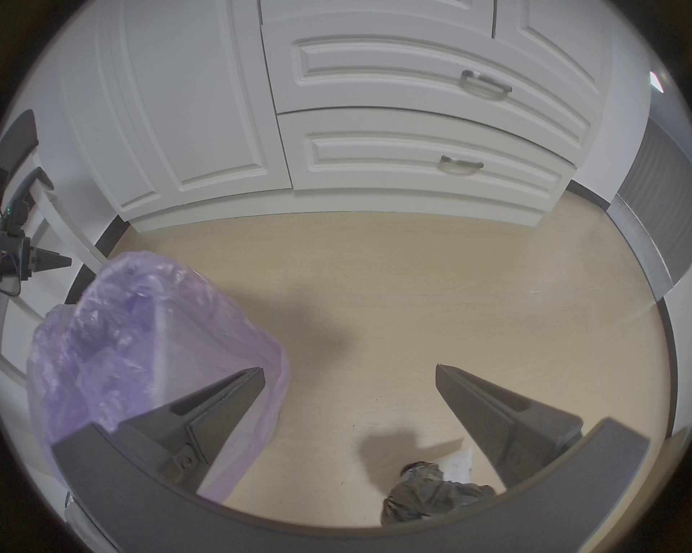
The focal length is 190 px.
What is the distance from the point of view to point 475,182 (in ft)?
1.243

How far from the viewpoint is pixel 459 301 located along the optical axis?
341mm

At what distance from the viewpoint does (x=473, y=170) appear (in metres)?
0.355

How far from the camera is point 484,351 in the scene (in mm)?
281

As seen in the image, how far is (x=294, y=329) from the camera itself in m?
0.324

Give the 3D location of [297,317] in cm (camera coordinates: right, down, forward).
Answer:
(-9.1, 7.4, 33.7)

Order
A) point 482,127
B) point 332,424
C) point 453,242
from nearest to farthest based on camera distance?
point 332,424, point 482,127, point 453,242

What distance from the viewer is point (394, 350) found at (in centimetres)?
29.6

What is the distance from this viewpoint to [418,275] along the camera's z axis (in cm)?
38.0

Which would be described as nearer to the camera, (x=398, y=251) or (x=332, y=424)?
(x=332, y=424)

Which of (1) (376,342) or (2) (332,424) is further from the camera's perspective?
(1) (376,342)

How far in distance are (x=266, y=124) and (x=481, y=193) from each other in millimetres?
537

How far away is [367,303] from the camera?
348 millimetres

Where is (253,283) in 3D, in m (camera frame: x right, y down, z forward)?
(-0.202, 0.015, 0.381)

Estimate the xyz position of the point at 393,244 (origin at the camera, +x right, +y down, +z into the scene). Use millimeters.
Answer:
(111, -76, 429)

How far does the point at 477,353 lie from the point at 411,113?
1.524 feet

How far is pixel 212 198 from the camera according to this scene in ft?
1.446

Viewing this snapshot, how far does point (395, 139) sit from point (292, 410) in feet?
1.734

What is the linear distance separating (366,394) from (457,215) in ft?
1.695

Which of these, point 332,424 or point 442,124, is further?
point 442,124

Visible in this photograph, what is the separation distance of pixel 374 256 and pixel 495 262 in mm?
314

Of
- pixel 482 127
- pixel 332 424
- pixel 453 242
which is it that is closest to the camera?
pixel 332 424

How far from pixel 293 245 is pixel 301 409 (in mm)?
344
